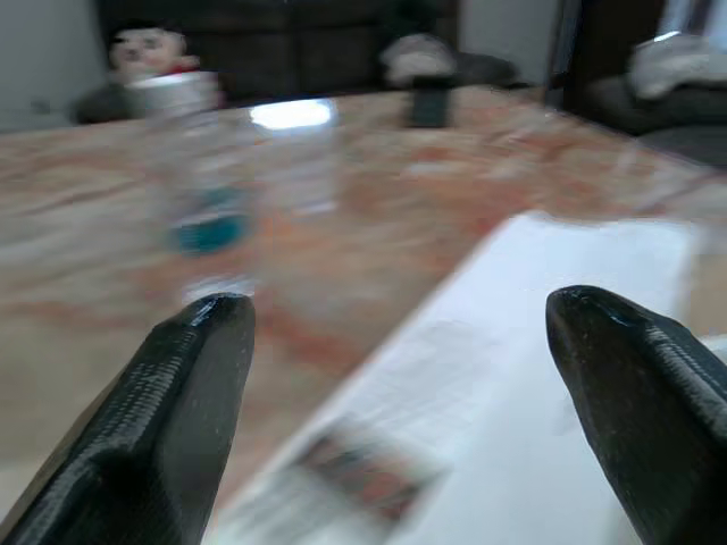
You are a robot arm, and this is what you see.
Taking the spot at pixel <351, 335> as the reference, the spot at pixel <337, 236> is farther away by 10 cm.
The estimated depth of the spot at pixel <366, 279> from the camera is 30 cm.
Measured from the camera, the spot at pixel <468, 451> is 16 cm away.
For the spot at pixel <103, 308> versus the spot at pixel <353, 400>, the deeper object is the spot at pixel <103, 308>.
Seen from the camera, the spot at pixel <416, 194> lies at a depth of 42 cm.
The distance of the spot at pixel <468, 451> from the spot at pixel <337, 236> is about 22 cm.
